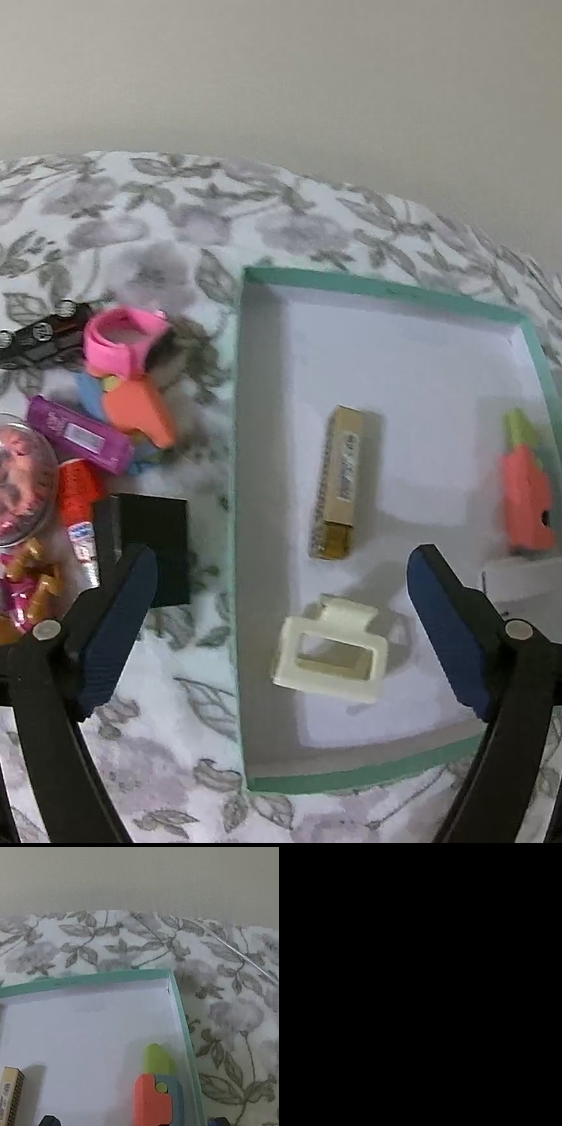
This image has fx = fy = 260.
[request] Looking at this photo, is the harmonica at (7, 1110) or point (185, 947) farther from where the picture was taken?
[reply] point (185, 947)
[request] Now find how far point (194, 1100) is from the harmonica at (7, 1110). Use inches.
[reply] 6.5in
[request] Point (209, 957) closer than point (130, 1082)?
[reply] no
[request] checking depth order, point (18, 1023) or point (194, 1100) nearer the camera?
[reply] point (194, 1100)
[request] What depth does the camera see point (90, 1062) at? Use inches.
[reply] 9.2in
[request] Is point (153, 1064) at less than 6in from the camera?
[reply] no
